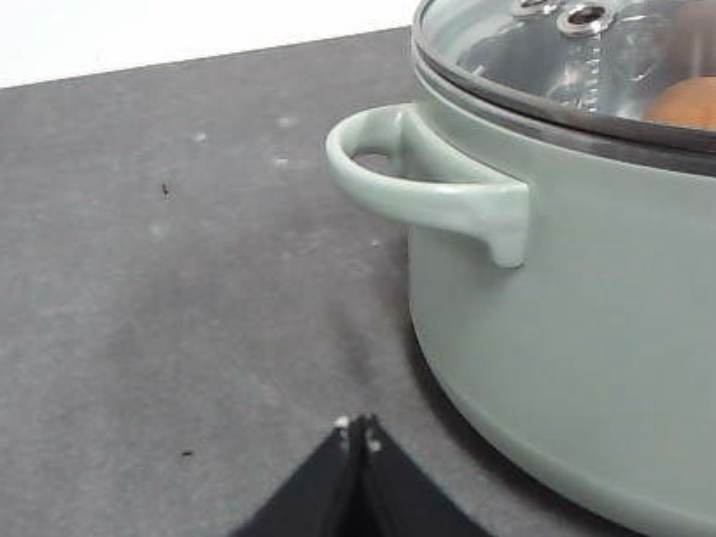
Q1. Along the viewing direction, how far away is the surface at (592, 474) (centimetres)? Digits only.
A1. 21.8

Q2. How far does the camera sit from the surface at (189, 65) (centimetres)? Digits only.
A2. 72.3

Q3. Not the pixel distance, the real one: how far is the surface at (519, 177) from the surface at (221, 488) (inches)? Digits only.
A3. 6.3

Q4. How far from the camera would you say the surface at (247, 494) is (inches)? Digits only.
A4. 11.1

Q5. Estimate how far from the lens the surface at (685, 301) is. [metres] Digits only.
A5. 0.180

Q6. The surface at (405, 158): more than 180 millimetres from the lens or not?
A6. yes

